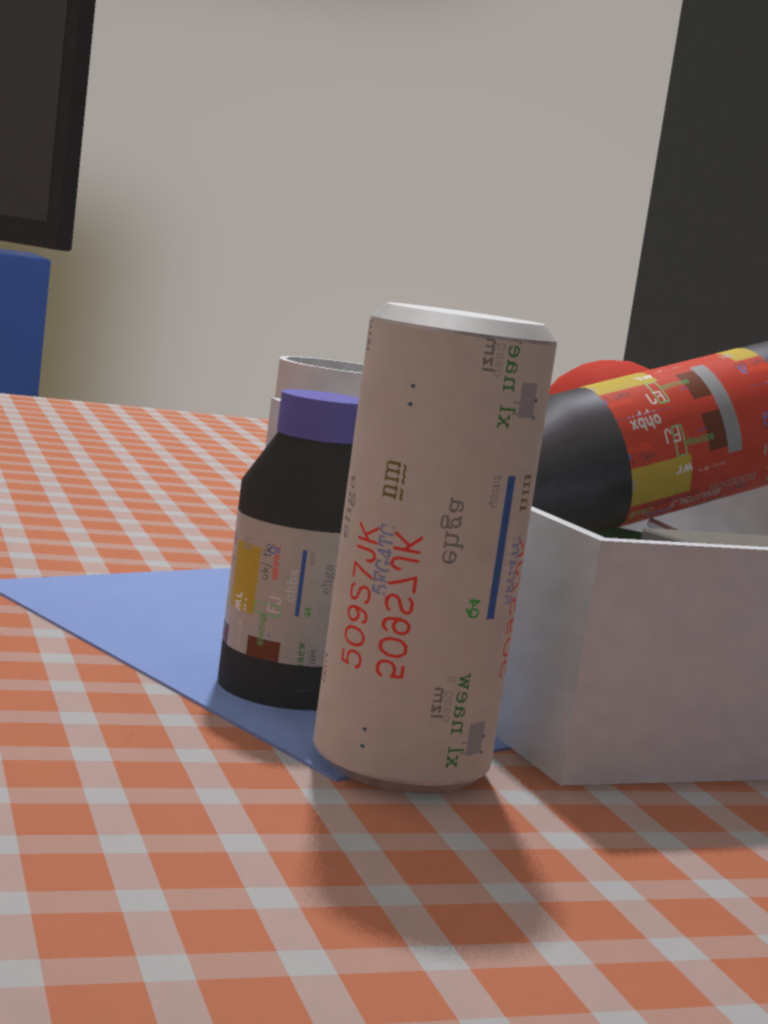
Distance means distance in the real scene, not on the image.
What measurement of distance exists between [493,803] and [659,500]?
18.3cm

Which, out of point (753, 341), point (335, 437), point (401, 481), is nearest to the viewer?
point (401, 481)

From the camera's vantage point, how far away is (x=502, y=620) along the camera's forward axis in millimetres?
400

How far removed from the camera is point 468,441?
0.380 m

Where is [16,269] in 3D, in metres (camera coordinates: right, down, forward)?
(-0.671, -0.443, 2.597)

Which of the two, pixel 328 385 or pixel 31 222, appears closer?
pixel 31 222

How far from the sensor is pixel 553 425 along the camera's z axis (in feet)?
1.761

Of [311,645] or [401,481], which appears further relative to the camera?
[311,645]

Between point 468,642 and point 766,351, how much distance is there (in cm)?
24.0

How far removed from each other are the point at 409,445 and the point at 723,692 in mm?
136

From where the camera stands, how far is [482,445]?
15.01 inches

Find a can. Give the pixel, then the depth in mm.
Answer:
[432,545], 385 mm

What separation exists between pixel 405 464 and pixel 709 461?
20.1 cm

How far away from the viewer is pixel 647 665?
0.427 meters

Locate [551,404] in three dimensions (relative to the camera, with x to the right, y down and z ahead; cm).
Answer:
(6.4, -4.1, 54.4)

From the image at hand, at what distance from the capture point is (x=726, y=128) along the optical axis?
202.90 inches

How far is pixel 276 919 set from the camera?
317mm

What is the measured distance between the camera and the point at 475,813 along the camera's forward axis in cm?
39.6
